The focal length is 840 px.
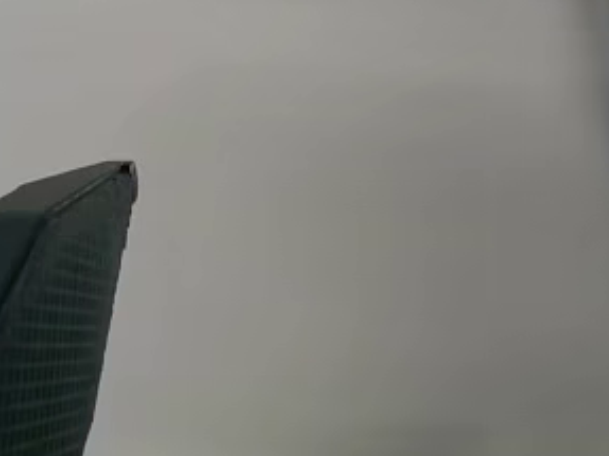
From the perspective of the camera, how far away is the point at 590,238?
0.451 ft

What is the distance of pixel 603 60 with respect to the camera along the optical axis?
15.5cm

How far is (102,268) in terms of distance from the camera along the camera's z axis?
0.304 feet

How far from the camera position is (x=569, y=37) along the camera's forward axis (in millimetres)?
159

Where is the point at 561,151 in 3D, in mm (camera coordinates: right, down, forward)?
(46, -14, 147)

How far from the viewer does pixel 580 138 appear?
0.15m

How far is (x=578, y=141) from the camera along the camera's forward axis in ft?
0.48

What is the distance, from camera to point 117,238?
98 mm

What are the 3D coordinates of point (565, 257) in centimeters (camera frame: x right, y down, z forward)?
(4.3, 0.5, 13.6)

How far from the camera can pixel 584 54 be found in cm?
15.7

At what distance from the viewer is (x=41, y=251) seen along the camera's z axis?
0.07 metres
